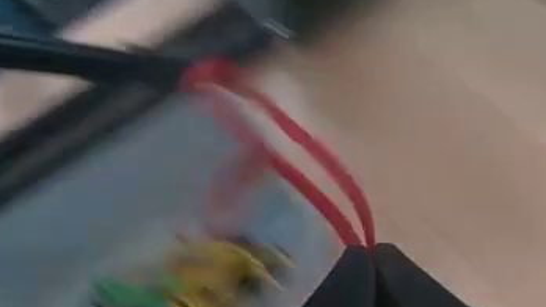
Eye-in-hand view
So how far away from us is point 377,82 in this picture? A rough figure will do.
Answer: 0.40 metres
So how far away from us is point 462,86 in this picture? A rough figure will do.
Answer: 0.37 metres
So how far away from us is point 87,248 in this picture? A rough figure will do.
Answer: 0.35 metres
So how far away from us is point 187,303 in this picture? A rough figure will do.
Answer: 0.30 metres
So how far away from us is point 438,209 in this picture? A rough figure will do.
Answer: 0.32 metres
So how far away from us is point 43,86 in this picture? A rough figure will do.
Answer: 0.52 metres
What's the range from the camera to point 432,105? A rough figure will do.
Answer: 0.37 metres
